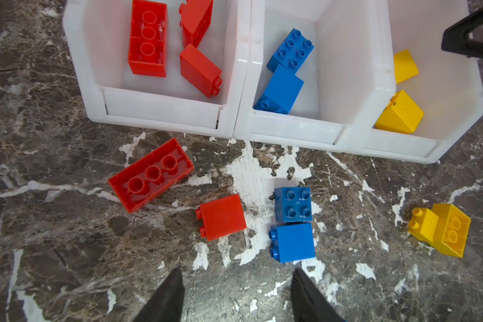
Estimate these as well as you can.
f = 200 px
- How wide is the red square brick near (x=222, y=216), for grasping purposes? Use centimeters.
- Approximately 4 centimeters
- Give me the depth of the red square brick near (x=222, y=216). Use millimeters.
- Approximately 189 millimeters
